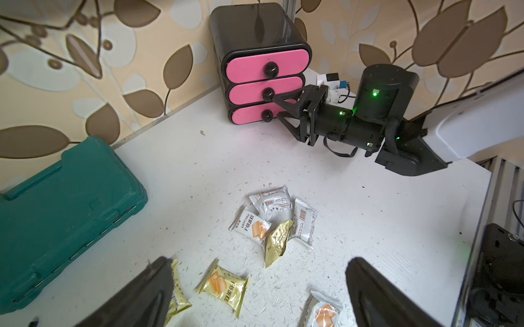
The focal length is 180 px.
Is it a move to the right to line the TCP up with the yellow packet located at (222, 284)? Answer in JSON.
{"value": false}
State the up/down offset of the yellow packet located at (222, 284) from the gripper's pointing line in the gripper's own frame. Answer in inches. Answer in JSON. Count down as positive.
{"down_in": 8.3}
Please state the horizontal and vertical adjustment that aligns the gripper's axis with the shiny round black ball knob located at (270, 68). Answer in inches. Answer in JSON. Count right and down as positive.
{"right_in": 0.8, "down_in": -3.1}
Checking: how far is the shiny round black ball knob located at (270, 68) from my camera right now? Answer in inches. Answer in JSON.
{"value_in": 15.0}
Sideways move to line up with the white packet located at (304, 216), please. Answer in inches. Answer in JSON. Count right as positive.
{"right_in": 3.4}
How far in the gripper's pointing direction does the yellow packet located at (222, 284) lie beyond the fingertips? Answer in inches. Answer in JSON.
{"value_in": 4.7}
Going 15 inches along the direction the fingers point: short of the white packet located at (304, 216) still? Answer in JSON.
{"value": false}
